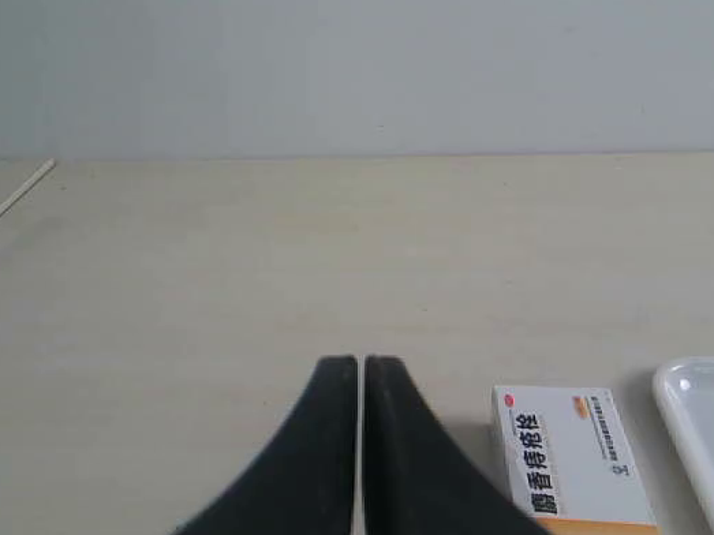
Between the point at column 544, row 310 and the point at column 452, row 153, the one closer to the camera is the point at column 544, row 310.
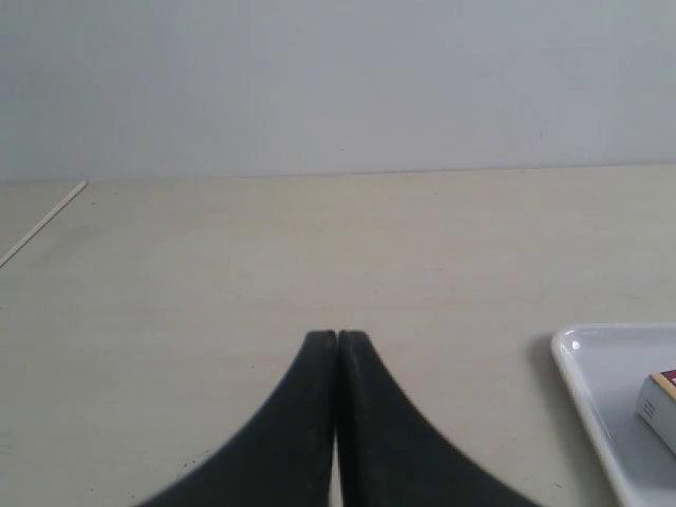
Between the point at column 503, row 369 and the point at column 571, row 131, the one closer to the camera is the point at column 503, row 369.
